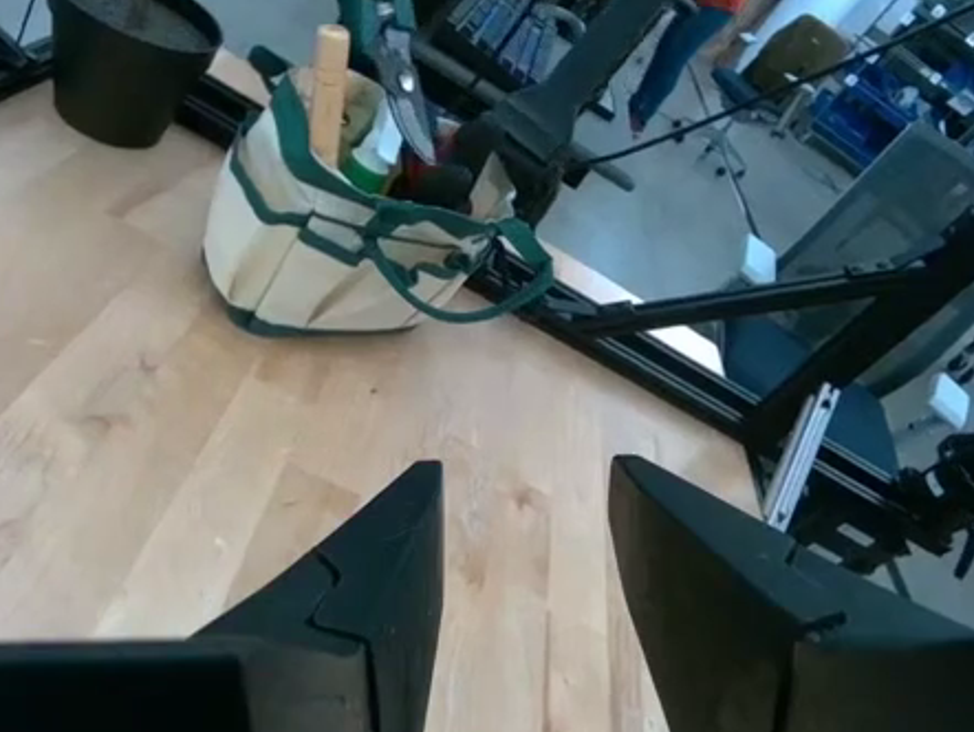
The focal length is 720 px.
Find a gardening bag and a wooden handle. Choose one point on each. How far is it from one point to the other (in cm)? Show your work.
Gardening bag: pixel (333, 261), depth ≈ 43.8 cm
Wooden handle: pixel (333, 40), depth ≈ 36.0 cm
Gap in the image plane ≈ 10.2 cm
Depth gap = 43.8 - 36.0 = 7.8 cm
Straight-line distance = sqrt(gap in the image plane^2 + depth gap^2) = sqrt(10.2^2 + 7.8^2) = 12.8 cm
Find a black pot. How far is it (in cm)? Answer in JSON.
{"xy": [124, 73], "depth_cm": 49.9}
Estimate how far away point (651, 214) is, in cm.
359.9
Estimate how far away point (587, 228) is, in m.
3.083
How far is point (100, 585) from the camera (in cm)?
32.4
